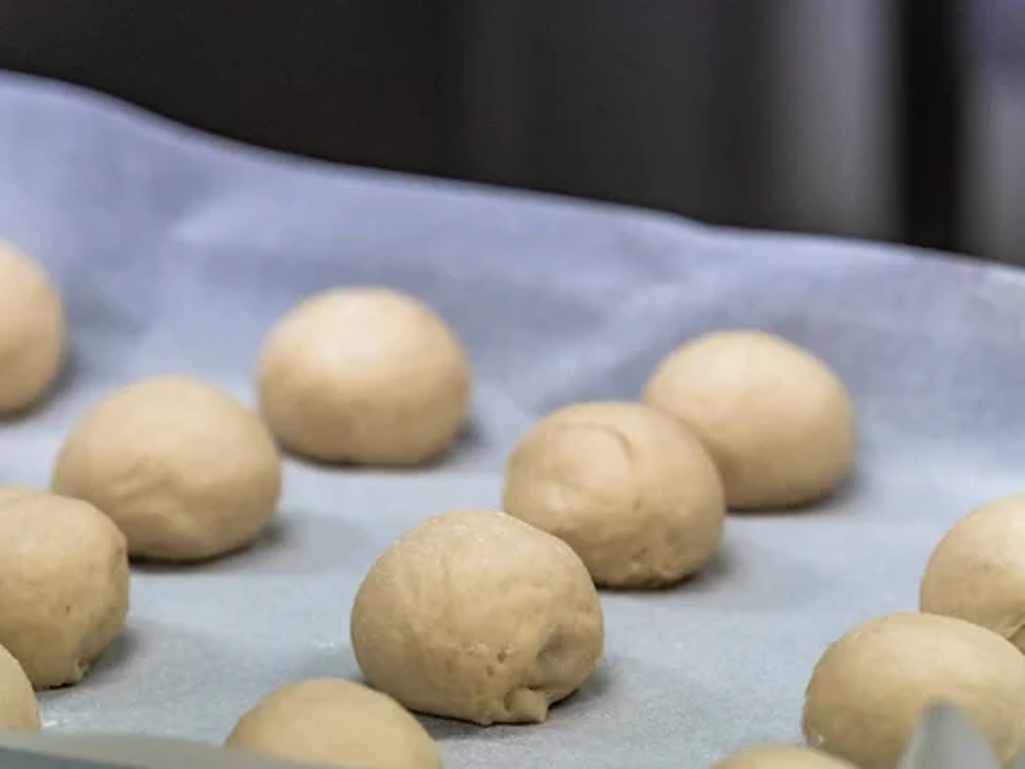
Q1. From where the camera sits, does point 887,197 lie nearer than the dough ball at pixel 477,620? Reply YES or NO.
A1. NO.

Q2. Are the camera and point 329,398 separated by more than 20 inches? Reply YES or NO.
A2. YES.

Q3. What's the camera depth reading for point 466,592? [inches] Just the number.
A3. 27.5

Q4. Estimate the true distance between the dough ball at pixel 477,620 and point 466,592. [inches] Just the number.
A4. 0.3

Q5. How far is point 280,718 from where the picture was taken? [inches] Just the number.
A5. 24.6

